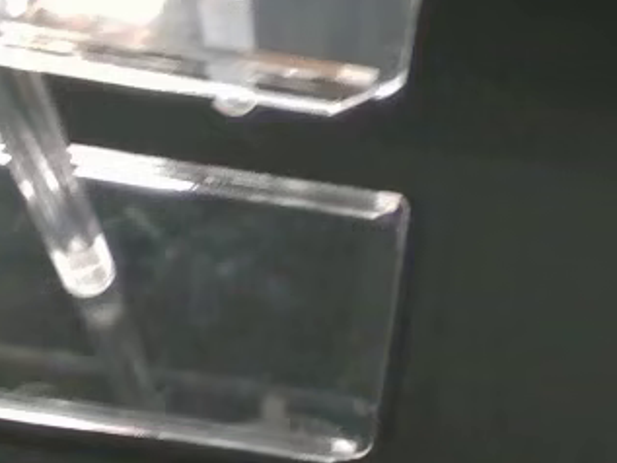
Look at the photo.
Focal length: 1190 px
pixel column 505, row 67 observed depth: 44.5 centimetres.
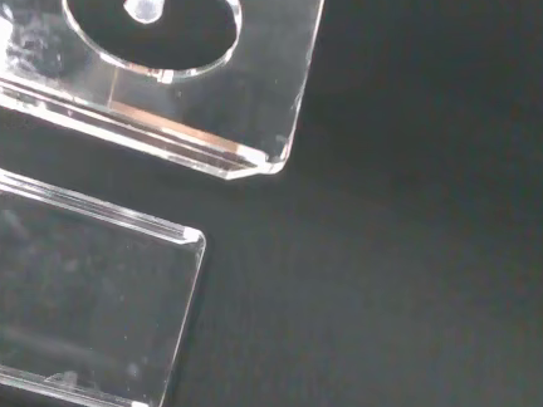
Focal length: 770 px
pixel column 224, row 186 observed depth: 40.4 centimetres.
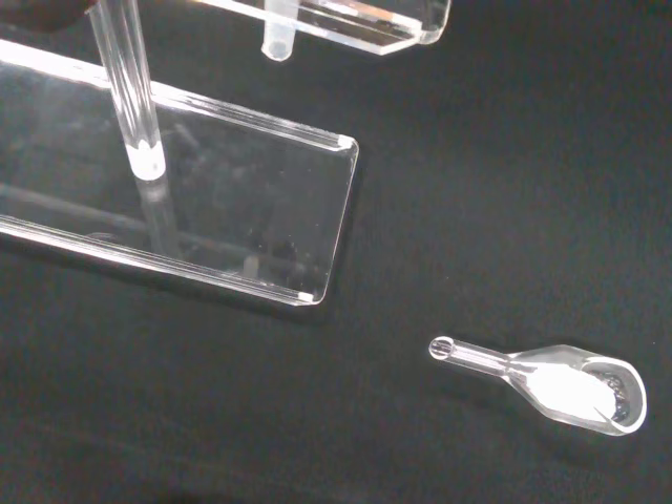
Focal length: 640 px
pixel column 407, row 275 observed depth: 33.0 centimetres.
